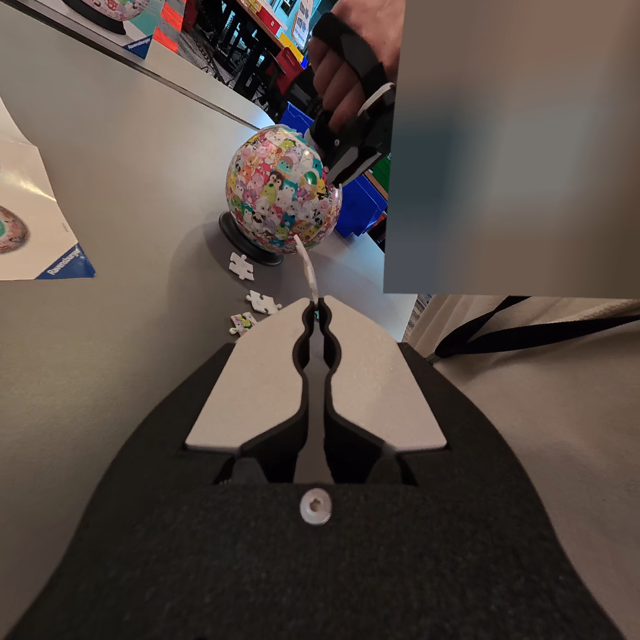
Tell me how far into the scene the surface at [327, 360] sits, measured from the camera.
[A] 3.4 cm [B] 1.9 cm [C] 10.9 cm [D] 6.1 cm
C

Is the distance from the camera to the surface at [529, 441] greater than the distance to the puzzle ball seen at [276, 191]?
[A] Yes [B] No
B

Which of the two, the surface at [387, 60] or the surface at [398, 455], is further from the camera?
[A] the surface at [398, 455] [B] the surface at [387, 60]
B

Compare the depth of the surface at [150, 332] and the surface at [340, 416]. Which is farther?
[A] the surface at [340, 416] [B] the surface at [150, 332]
B

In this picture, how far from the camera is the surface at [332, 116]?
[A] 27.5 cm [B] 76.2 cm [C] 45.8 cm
A

